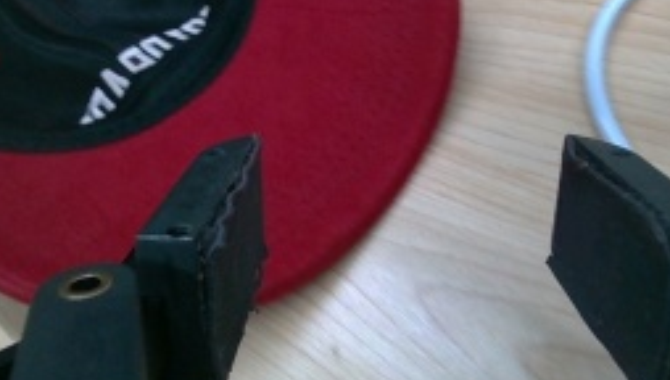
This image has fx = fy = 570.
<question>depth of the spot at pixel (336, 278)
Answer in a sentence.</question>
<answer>The spot at pixel (336, 278) has a depth from the camera of 15.4 cm.</answer>
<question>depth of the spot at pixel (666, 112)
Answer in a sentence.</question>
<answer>The spot at pixel (666, 112) has a depth from the camera of 15.6 cm.</answer>
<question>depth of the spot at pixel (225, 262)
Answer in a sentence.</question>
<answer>The spot at pixel (225, 262) has a depth from the camera of 7.9 cm.</answer>
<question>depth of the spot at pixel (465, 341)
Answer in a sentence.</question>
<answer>The spot at pixel (465, 341) has a depth from the camera of 13.8 cm.</answer>
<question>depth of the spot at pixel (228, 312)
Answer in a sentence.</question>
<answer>The spot at pixel (228, 312) has a depth from the camera of 8.1 cm.</answer>
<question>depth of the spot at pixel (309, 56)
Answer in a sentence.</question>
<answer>The spot at pixel (309, 56) has a depth from the camera of 18.1 cm.</answer>
